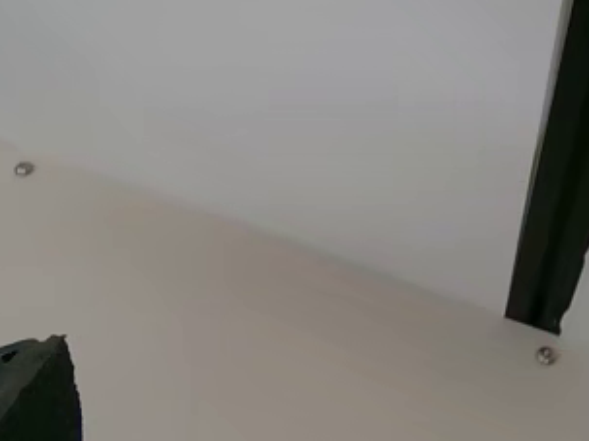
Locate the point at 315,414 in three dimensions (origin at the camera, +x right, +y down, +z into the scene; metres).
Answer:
(0.014, 0.125, 0.484)

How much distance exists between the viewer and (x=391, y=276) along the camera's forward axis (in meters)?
0.546

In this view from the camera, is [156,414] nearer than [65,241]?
Yes

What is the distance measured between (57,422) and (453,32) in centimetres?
30.1

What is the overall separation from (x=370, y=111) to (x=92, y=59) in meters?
0.199

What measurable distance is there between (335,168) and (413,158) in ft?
0.196

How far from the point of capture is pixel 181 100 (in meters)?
0.511

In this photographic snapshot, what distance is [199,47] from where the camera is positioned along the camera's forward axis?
0.463 metres

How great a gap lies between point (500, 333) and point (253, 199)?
0.198 metres

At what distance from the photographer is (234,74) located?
46.7 centimetres

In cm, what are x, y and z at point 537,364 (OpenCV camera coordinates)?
(16.1, 9.5, 48.8)

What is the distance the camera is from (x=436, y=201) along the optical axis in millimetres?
461

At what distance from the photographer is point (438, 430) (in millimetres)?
467

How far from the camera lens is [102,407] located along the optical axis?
0.507 meters

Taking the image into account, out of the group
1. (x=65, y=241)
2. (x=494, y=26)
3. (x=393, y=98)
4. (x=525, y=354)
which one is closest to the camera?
(x=494, y=26)

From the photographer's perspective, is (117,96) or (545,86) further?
(117,96)

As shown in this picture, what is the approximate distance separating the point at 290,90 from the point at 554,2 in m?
0.170

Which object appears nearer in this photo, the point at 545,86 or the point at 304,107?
the point at 545,86

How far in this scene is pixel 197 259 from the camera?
57.6 centimetres

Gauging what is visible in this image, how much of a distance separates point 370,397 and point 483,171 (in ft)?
0.545

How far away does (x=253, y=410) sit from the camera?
0.492 m

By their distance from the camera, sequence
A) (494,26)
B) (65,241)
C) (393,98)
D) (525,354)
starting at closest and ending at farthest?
(494,26)
(393,98)
(525,354)
(65,241)

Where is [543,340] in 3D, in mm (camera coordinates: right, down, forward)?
(168, 81, 498)
